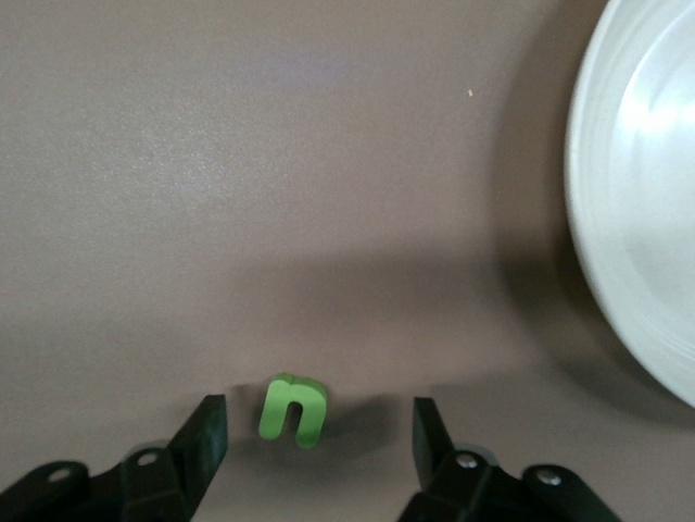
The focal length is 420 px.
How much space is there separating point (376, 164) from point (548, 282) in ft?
0.264

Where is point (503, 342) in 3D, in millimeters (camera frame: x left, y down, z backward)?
(-60, 31, -164)

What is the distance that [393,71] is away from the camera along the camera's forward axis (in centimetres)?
15.4

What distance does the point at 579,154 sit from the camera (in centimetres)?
13.1

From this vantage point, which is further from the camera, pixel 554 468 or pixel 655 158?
pixel 655 158

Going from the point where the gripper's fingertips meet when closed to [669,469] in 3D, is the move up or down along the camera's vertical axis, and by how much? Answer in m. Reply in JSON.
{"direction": "down", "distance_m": 0.025}

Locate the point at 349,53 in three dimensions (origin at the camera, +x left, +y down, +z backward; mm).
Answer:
(0, -77, -153)

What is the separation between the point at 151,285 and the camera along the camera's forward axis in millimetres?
159

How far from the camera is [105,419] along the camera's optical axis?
16.3 centimetres

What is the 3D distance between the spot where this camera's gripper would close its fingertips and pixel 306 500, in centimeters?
3.7

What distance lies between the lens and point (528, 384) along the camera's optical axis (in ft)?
0.545

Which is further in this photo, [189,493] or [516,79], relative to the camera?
[516,79]

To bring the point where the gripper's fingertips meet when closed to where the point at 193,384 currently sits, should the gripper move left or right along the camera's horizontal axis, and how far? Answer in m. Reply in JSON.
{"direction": "left", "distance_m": 0.050}

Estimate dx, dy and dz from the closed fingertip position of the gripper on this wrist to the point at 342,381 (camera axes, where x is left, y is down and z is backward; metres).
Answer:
(-0.008, -0.013, -0.001)

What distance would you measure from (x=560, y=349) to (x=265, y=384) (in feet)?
0.384

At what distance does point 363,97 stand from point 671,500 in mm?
205

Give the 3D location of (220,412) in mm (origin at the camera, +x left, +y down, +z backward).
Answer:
(46, 53, -149)

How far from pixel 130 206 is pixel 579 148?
0.157m

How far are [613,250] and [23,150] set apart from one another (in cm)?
21.9

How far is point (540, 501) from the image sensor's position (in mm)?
95

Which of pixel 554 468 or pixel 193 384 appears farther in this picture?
pixel 193 384

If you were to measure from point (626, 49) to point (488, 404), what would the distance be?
13.7cm

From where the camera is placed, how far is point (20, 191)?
15.5cm

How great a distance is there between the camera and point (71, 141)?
0.154 metres

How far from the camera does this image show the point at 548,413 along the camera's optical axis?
168 millimetres
